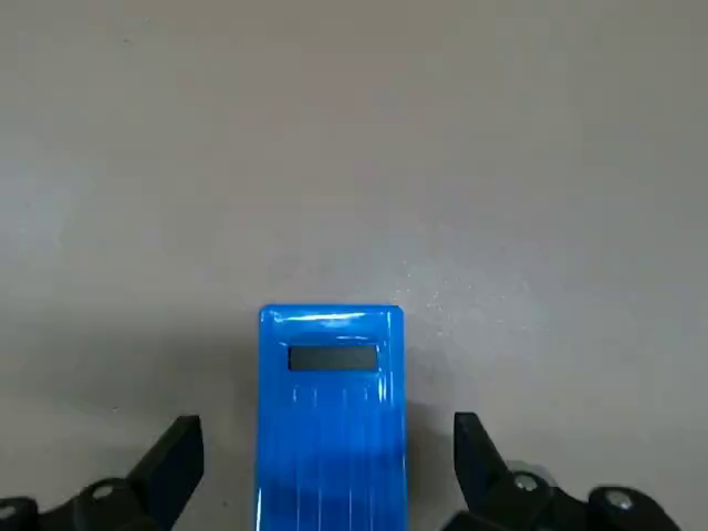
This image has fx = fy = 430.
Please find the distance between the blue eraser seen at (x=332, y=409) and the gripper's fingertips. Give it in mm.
~18 millimetres
